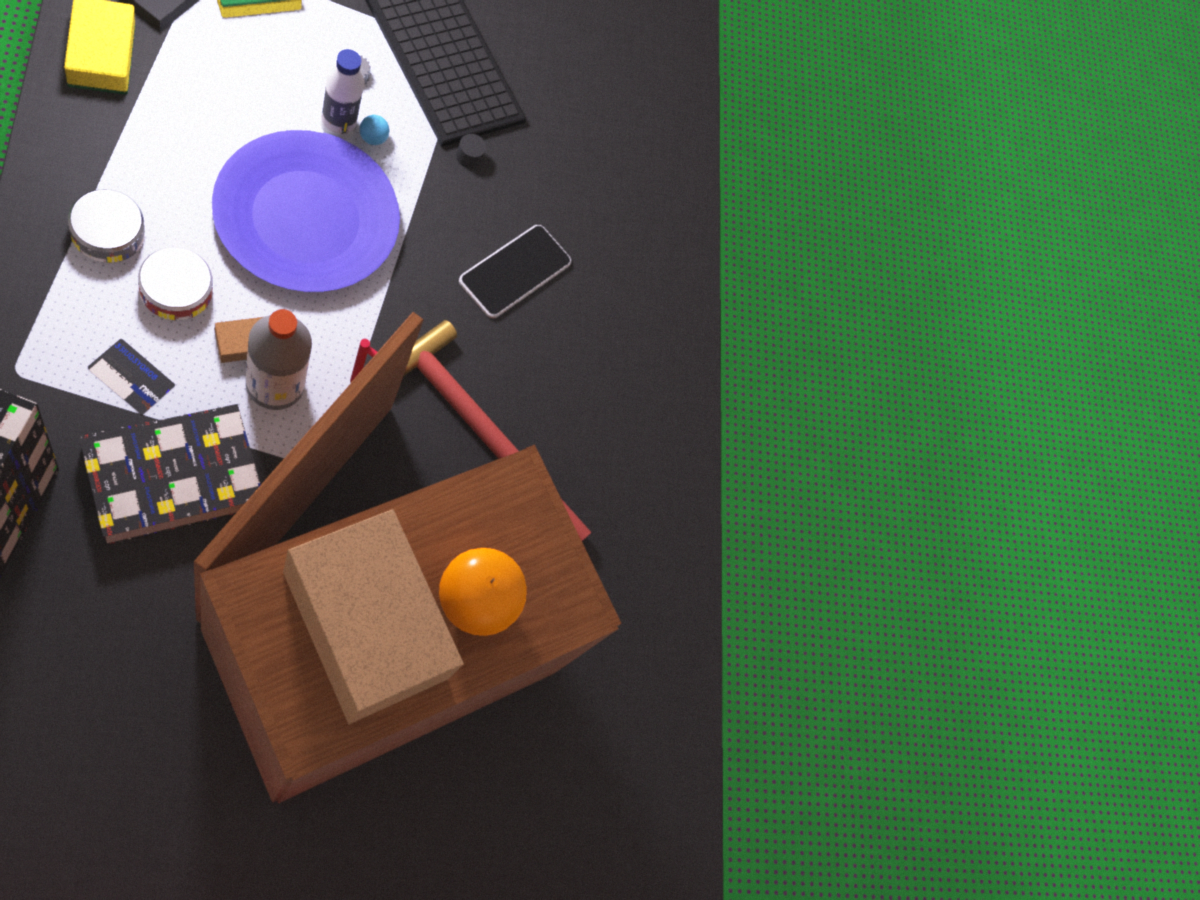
<question>The spot at pixel (322, 149) is how far from the camera?</question>
<answer>Estimated at 1.62 m.</answer>
<question>How distant is the bottle at (343, 95) from the ball at (374, 129)?</question>
<answer>approx 0.08 m</answer>
<question>How much distance lies between the sponge at (100, 46) and the spot at pixel (322, 149), point to point?</question>
<answer>They're about 0.29 m apart.</answer>
